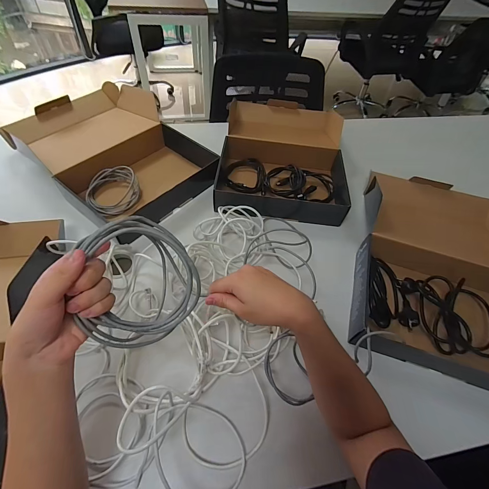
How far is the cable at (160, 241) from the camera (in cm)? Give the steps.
Edges: (136, 215), (136, 348)
Physical size ≈ 15.6 cm
Size in pixels = 348 - 215 = 133 px
Focal length ≈ 270 px
Depth = focal length · physical size / size in pixels = 270 · 15.6 / 133 = 31.7 cm
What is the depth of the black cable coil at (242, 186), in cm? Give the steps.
Edges: (225, 176), (266, 176)
Physical size ≈ 11.9 cm
Size in pixels = 266 - 225 = 41 px
Depth = focal length · physical size / size in pixels = 270 · 11.9 / 41 = 78.4 cm
